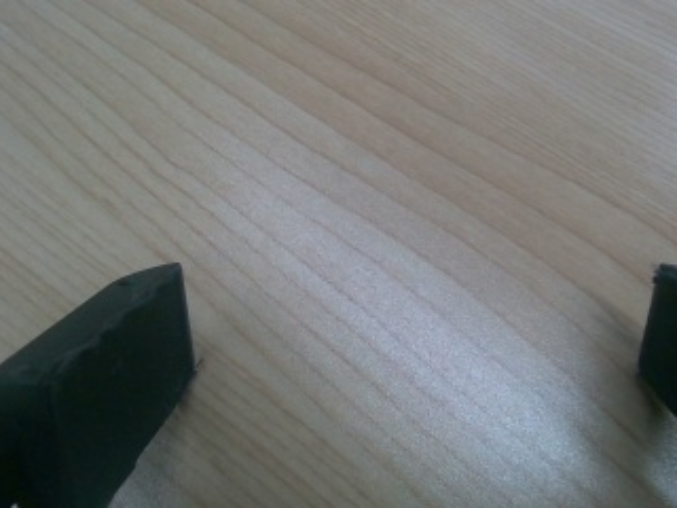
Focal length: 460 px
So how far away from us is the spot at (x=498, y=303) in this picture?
~9.9 cm

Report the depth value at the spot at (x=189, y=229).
~11.3 cm

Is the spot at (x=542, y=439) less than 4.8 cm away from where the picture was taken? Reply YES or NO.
NO

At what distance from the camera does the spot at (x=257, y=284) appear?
~10.6 cm

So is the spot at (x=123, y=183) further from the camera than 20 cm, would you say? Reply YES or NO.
NO

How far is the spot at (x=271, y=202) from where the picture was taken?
~11.5 cm

